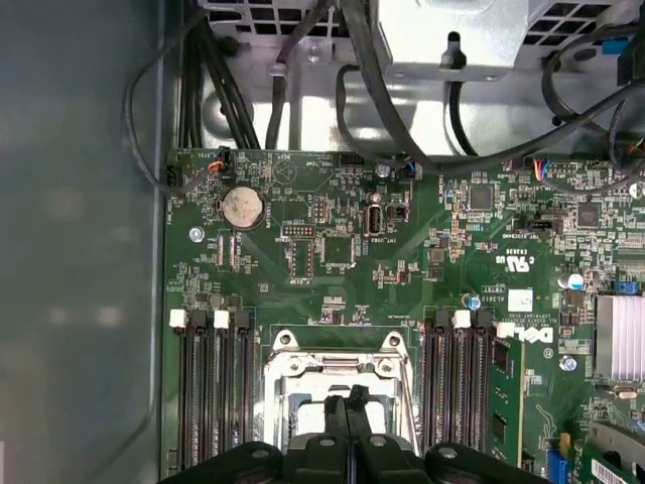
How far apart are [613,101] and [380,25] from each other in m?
0.137

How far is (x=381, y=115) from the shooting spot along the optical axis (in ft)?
0.493

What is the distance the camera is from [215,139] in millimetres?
223

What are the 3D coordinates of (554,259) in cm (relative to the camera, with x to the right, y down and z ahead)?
(12.4, 0.6, 21.1)

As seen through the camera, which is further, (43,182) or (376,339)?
(376,339)

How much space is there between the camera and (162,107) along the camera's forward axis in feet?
0.662

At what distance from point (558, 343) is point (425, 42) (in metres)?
0.172

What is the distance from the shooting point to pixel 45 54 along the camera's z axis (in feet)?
0.385

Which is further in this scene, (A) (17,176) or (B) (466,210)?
(B) (466,210)

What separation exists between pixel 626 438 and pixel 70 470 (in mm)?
217

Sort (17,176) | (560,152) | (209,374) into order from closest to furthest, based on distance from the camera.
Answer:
(17,176) → (209,374) → (560,152)

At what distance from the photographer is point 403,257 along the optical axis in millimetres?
209

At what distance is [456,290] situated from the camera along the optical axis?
0.688ft

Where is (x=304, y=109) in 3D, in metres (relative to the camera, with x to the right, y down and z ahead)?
(-0.009, -0.077, 0.222)

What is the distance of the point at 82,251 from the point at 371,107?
161 mm

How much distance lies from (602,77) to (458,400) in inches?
7.87

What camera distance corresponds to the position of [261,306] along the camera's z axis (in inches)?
8.15

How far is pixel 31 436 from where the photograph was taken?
0.368 ft

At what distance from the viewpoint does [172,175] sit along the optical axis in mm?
198

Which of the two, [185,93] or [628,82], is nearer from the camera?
[628,82]

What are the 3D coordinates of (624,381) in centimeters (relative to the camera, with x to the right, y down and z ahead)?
(16.3, 7.2, 21.2)

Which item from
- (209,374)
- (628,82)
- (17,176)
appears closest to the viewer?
(17,176)

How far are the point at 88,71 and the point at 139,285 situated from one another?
0.300 ft
